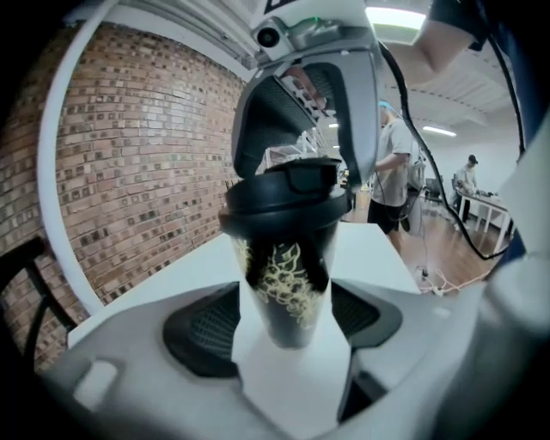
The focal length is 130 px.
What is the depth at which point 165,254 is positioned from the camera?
0.697 meters

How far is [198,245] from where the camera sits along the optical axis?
3.097 feet

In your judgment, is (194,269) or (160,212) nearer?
(194,269)

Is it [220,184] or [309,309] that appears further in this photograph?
[220,184]

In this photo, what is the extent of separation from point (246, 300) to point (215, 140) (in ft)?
4.208

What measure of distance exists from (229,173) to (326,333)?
1.361m

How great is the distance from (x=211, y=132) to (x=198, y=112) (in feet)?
0.703

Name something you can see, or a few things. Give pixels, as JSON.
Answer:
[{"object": "black travel cup", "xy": [287, 275]}]

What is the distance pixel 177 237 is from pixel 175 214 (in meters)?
0.168

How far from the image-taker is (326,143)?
3865mm

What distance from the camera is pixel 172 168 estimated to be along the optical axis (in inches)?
28.14

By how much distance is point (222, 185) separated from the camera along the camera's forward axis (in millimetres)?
1143

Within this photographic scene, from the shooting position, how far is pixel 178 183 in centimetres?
77.1

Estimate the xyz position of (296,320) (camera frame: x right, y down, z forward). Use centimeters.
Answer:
(1.1, 6.9, 7.2)

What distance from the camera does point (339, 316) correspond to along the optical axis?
0.232 feet

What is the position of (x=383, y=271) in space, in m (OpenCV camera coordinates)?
(0.229, 0.117, 0.224)

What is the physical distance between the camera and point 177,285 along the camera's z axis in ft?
0.734

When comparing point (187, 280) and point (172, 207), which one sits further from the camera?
point (172, 207)
